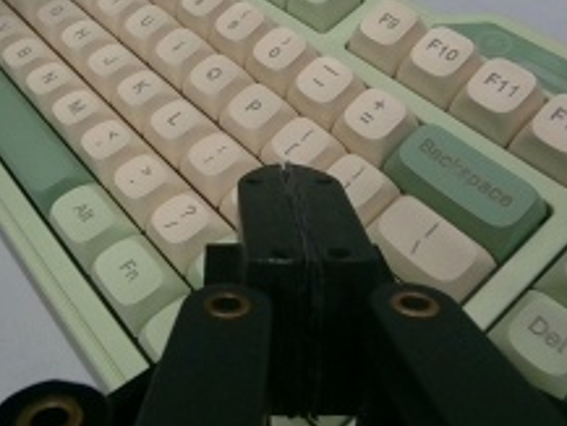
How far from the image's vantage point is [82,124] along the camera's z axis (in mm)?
167

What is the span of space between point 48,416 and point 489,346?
48 mm

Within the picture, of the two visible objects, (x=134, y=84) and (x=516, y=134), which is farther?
(x=134, y=84)

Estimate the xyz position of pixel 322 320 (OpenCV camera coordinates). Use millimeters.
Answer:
(5, 14, 79)

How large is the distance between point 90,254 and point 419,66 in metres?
0.102

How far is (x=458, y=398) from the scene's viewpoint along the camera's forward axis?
5.7cm

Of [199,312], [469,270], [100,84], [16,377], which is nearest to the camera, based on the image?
[199,312]

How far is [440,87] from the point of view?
156 millimetres

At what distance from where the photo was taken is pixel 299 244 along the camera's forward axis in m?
0.082

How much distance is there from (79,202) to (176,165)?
29mm

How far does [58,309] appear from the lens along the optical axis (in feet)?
0.473

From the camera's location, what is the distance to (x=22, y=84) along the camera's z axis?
0.184 metres

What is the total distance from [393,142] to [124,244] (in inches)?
2.95

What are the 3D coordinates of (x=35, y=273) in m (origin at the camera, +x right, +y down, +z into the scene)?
(-0.068, 0.016, 0.150)

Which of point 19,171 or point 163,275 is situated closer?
point 163,275

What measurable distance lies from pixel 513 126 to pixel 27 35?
0.537ft

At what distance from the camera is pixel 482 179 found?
13.9 cm

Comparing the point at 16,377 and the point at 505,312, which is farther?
the point at 16,377

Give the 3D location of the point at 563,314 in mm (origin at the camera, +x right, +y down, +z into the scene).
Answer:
(57, 21, 123)

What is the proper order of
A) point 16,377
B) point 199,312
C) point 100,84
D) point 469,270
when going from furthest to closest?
point 100,84
point 16,377
point 469,270
point 199,312

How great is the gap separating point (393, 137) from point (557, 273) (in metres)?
0.049

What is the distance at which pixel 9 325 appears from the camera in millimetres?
165

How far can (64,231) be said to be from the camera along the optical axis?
0.149 meters
